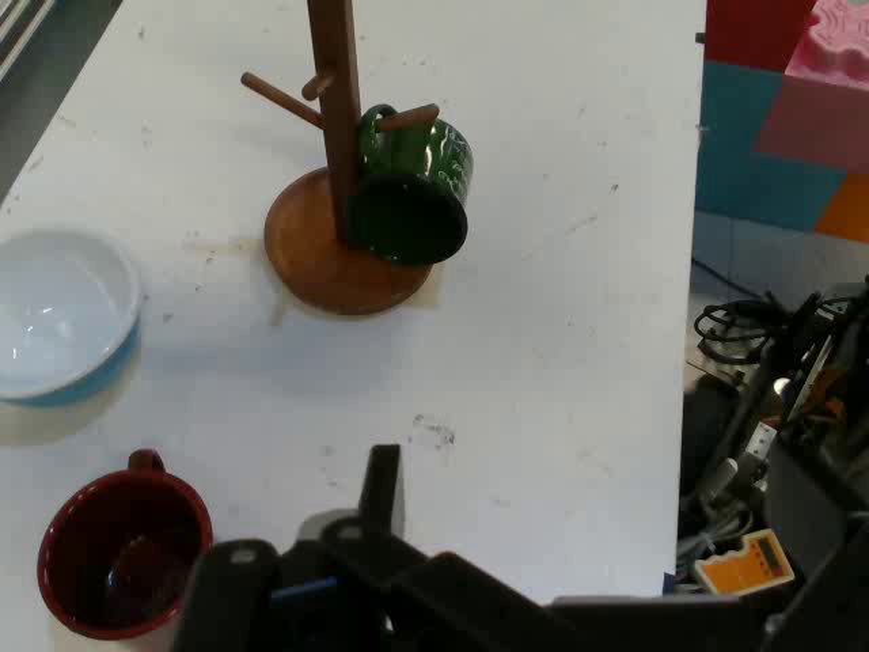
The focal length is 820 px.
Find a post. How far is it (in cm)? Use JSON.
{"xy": [327, 41], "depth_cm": 49.7}
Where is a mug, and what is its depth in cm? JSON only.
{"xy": [122, 546], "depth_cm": 55.8}
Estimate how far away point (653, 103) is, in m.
0.784
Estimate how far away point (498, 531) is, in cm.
57.0
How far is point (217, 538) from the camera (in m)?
0.568
